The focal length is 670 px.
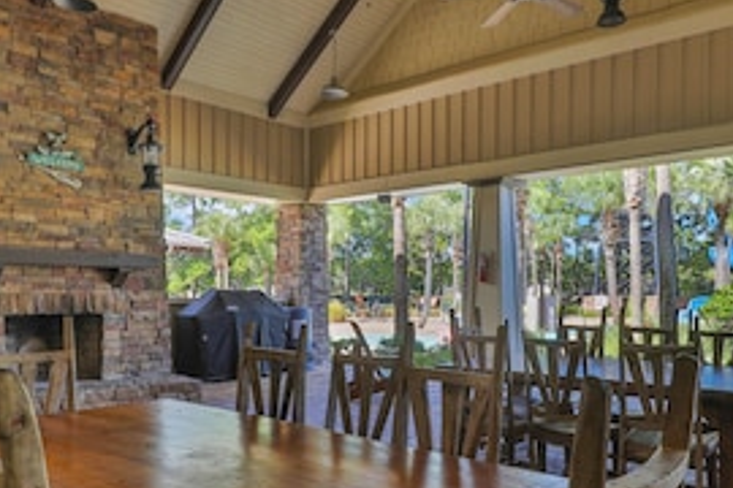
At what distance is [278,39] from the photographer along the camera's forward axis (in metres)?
8.60

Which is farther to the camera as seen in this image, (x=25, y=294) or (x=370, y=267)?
(x=370, y=267)

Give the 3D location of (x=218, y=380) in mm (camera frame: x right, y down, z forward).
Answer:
(-1927, 1804, 8428)

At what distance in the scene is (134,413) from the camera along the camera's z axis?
104 inches

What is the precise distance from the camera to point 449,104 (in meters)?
8.49

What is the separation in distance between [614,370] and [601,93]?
3.62 metres

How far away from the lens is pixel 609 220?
15.7m

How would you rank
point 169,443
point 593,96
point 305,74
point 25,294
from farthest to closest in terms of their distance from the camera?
point 305,74 > point 593,96 > point 25,294 > point 169,443

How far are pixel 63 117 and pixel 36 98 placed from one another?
29 cm

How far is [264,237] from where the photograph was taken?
60.3ft

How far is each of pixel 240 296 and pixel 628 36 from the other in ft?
18.0

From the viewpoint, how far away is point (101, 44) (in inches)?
276

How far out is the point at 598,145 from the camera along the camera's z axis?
23.5ft

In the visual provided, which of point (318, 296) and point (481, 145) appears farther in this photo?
point (318, 296)

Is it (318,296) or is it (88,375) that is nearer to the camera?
(88,375)

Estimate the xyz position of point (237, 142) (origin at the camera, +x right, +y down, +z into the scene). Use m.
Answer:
(-1.75, -1.31, 9.02)

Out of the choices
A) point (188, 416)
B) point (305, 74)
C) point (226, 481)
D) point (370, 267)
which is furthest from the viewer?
point (370, 267)

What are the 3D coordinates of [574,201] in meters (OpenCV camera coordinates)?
(5.36, -0.99, 17.81)

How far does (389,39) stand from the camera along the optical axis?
30.1ft

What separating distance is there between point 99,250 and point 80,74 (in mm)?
1781

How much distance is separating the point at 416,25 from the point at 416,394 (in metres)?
7.35

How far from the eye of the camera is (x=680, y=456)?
1.01m

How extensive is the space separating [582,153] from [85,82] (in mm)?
5174
